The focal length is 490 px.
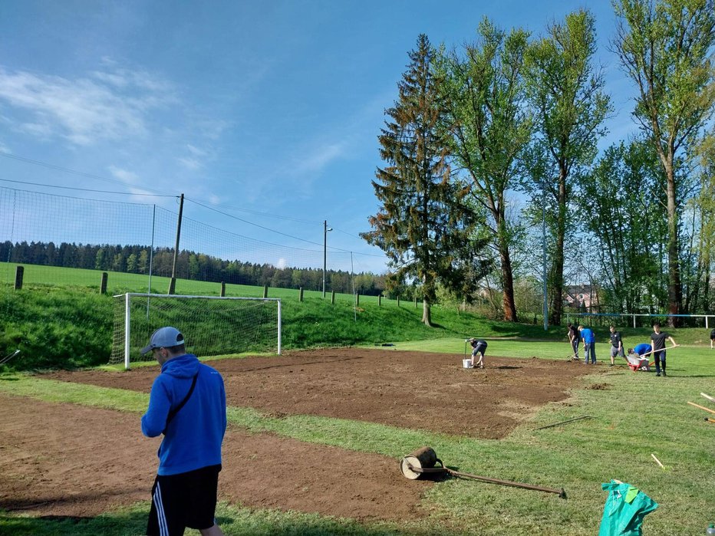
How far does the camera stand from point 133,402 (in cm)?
1082

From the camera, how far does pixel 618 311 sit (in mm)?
42125

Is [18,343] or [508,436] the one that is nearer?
[508,436]

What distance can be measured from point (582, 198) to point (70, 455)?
1661 inches

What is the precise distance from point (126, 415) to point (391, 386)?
6.54 meters

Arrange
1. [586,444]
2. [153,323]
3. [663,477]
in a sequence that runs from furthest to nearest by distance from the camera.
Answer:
[153,323], [586,444], [663,477]

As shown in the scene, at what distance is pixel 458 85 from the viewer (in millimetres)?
39344

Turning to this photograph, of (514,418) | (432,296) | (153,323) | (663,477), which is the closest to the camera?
(663,477)

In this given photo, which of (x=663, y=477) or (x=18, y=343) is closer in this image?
(x=663, y=477)

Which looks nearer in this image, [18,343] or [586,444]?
[586,444]

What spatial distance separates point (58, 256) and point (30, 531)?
18.7 metres

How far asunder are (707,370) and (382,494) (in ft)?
51.9

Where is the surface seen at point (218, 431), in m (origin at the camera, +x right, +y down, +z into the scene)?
(-1.04, 1.22, 3.68)

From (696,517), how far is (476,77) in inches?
1541

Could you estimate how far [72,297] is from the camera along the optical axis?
2045 centimetres

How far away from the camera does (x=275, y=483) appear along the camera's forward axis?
604 centimetres

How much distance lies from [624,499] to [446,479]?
2629 mm

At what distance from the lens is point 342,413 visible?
998 centimetres

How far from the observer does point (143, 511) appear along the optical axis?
204 inches

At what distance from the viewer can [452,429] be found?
8.74 m

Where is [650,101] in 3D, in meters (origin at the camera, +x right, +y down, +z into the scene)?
(21.17, -12.04, 35.56)

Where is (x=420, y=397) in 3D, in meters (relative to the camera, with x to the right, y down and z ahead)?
(1.51, 3.09, 11.73)

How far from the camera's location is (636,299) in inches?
1631
